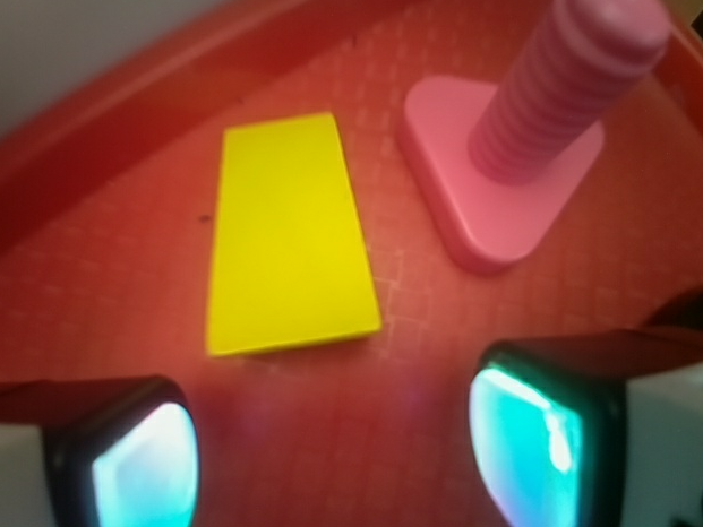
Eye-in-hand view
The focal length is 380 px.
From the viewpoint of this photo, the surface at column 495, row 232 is 8.2 centimetres away.
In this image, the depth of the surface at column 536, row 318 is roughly 9.2 centimetres.
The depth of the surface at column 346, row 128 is 10.2 centimetres.
